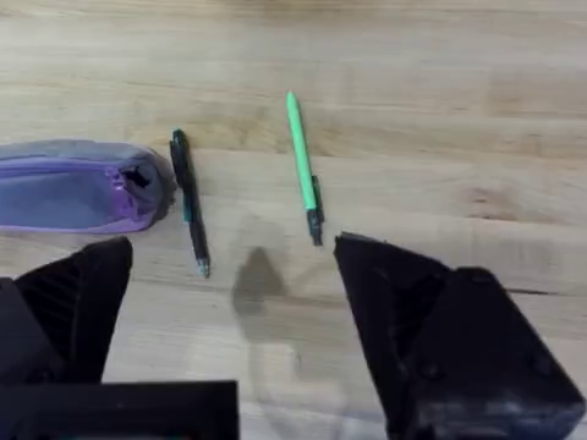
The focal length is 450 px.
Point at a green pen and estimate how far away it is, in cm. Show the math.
Pixel: (302, 165)
Edge pixels: (289, 91), (321, 245)
Size in pixels = √((321 - 289)² + (245 - 91)²) = 157 px
Physical size ≈ 14.6 cm
Distance = focal length × physical size / size in pixels = 450 × 14.6 / 157 = 41.8 cm
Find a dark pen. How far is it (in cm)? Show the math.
Pixel: (190, 219)
Edge pixels: (176, 130), (204, 276)
Size in pixels = √((204 - 176)² + (276 - 130)²) = 149 px
Physical size ≈ 14.3 cm
Distance = focal length × physical size / size in pixels = 450 × 14.3 / 149 = 43.2 cm
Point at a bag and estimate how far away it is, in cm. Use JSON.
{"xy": [43, 185], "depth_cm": 36.5}
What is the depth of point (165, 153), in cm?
44.2
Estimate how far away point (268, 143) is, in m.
0.424
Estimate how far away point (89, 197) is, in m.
0.382
